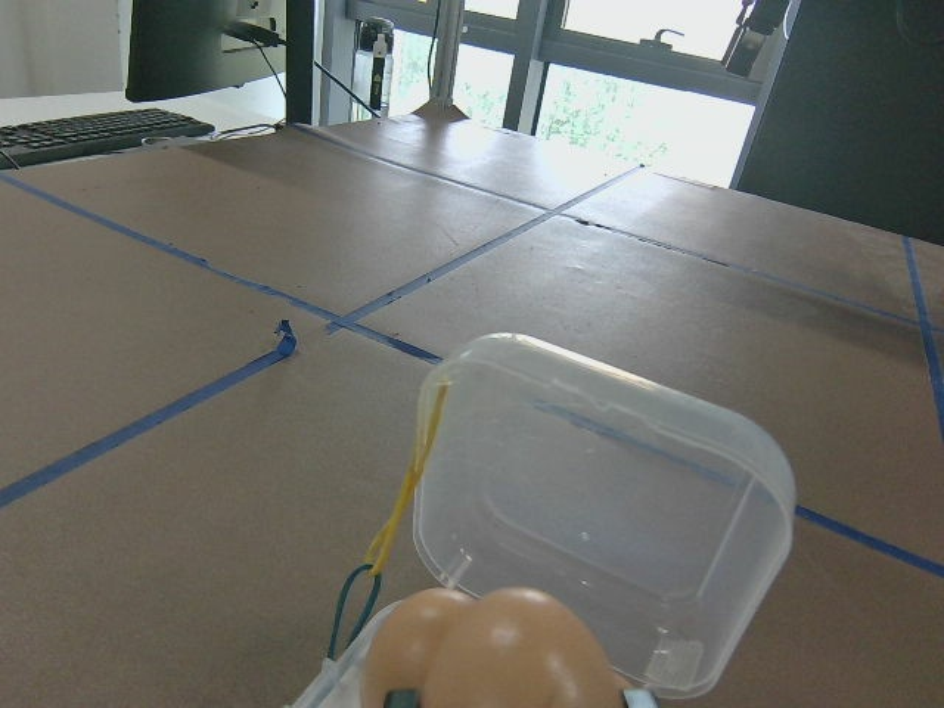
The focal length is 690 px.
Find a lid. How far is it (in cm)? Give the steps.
Pixel: (584, 483)
Endpoints: (419, 411), (766, 589)
Size in pixels = sqrt((766 - 419)^2 + (589 - 411)^2) = 390 px
True size ≈ 11.7 cm
Depth = focal length * true size / size in pixels = 690 * 11.7 / 390 = 20.7 cm
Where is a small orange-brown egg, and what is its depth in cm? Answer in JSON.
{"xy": [407, 640], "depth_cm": 15.9}
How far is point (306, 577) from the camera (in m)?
0.28
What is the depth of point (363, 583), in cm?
28.6
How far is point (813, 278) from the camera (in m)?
0.76
